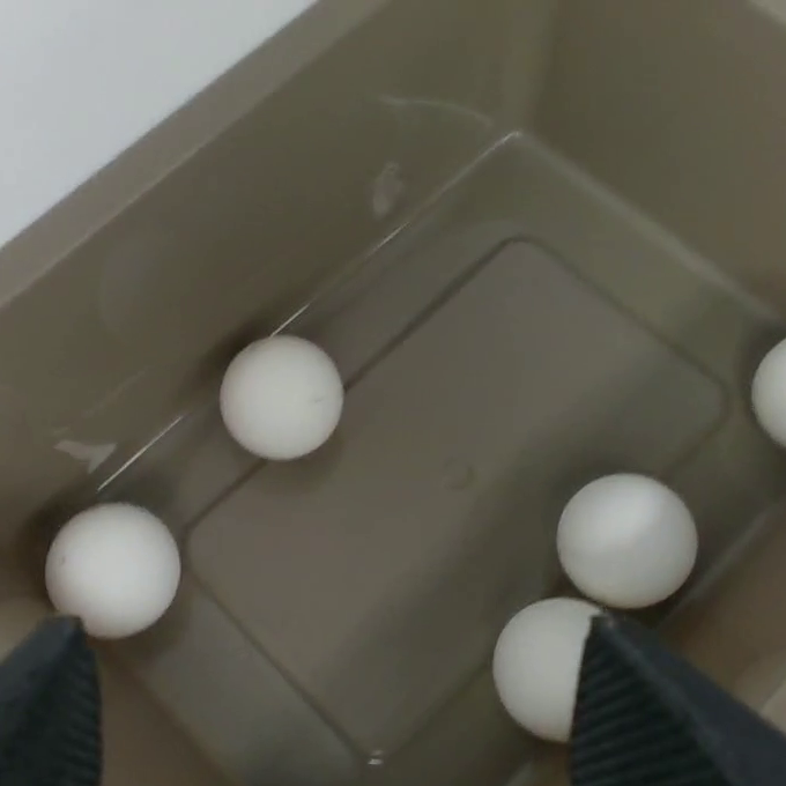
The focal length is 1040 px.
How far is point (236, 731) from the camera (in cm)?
31.7
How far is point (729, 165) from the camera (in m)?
0.35
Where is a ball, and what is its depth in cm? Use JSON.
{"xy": [625, 527], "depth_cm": 29.9}
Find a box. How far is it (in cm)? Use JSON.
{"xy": [543, 198], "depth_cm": 38.8}
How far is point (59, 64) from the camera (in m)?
0.25
